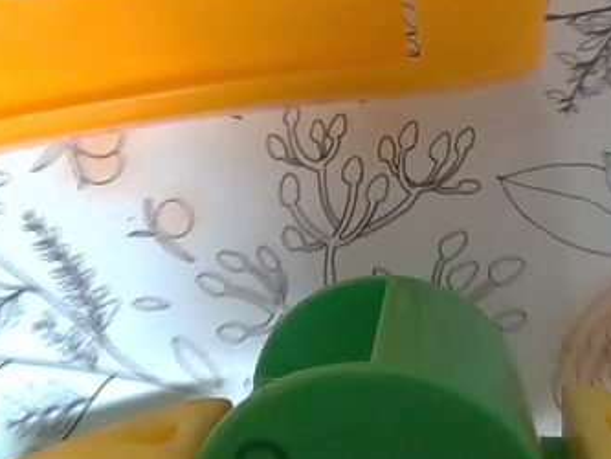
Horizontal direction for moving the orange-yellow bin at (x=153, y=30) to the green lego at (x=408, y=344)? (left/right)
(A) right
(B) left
A
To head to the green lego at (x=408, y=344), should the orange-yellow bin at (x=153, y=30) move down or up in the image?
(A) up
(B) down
B
